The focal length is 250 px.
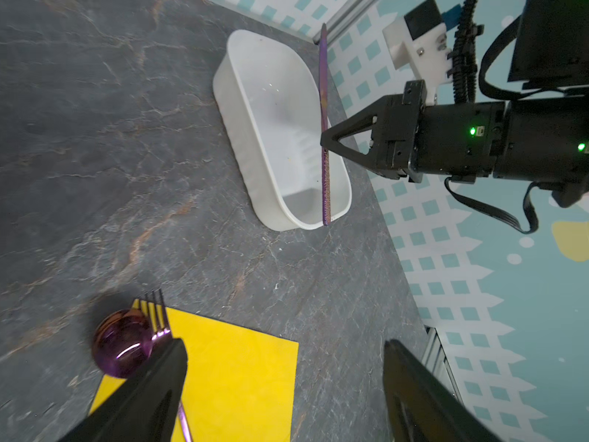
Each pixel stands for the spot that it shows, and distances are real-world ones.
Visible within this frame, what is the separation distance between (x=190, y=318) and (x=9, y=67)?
9.58 inches

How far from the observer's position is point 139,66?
0.844ft

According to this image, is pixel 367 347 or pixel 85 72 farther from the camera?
pixel 367 347

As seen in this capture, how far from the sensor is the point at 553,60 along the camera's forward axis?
15.7 centimetres

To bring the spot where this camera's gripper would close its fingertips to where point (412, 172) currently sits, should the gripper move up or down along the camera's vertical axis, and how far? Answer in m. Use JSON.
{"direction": "up", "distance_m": 0.088}

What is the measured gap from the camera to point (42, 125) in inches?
7.45

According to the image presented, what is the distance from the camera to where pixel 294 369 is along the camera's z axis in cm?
31.1

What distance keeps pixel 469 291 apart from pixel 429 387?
62.8 cm

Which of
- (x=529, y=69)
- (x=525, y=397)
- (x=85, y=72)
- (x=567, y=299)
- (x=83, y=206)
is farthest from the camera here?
(x=525, y=397)

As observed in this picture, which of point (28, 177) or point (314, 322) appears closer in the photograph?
point (28, 177)

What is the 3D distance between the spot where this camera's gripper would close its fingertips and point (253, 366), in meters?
0.206

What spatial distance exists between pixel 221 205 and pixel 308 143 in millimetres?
194

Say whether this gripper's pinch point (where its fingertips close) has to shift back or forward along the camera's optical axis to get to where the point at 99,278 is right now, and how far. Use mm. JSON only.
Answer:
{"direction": "forward", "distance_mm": 99}

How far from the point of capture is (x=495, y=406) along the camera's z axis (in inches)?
23.86

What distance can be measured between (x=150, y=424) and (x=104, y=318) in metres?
0.154

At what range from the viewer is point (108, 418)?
6.1cm

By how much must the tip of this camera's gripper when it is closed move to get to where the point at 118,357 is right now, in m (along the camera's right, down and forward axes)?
(-0.125, 0.046, 0.084)

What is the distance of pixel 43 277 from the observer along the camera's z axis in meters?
0.172

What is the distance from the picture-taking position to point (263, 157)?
0.883 feet

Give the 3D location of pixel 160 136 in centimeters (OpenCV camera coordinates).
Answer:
(-14.5, -8.6, 25.7)

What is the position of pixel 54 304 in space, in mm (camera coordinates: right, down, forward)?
(-175, 57, 173)

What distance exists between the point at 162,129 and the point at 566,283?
2.287 feet

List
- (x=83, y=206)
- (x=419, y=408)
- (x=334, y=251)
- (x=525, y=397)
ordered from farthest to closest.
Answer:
(x=525, y=397)
(x=334, y=251)
(x=83, y=206)
(x=419, y=408)

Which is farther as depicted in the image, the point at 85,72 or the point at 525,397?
the point at 525,397

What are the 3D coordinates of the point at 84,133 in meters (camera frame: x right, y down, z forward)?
(-0.187, -0.073, 0.209)

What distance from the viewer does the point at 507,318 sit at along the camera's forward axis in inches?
21.39

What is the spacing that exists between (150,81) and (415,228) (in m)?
0.591
